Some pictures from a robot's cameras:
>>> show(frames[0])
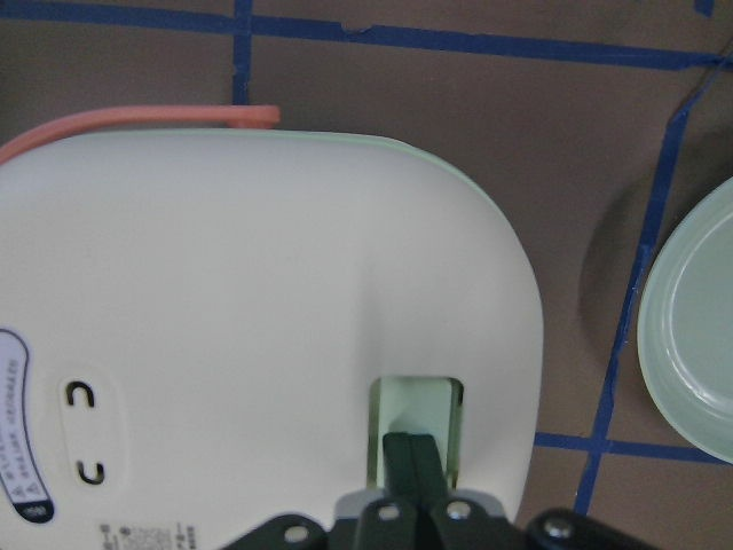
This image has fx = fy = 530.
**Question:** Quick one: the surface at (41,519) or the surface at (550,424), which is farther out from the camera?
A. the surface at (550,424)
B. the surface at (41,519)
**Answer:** A

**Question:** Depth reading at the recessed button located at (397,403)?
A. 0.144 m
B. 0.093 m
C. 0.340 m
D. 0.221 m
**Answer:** A

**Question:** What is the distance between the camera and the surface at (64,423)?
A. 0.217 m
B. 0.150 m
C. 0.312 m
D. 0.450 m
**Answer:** B

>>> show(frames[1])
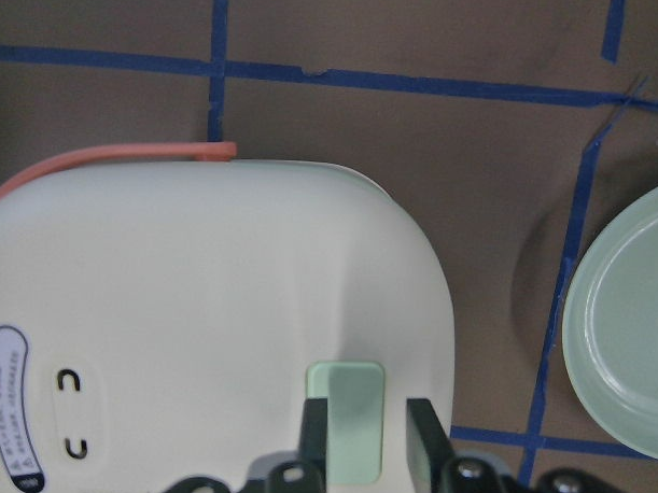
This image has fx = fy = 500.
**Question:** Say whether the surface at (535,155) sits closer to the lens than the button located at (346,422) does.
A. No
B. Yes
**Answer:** A

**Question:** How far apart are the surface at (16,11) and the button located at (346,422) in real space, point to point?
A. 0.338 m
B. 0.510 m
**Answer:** A

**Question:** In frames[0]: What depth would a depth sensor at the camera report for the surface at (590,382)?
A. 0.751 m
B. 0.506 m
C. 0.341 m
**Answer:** C

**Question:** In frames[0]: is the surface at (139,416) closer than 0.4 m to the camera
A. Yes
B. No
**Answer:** A

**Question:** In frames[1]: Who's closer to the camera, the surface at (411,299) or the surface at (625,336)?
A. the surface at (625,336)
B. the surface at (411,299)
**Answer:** B

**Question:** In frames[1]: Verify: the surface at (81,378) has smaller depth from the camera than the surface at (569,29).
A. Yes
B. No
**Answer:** A

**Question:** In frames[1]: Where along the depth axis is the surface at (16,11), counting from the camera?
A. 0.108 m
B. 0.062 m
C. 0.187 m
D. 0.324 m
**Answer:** D

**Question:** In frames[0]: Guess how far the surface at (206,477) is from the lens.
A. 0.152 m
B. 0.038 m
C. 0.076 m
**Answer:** A

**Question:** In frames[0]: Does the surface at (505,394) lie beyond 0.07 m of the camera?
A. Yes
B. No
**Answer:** A

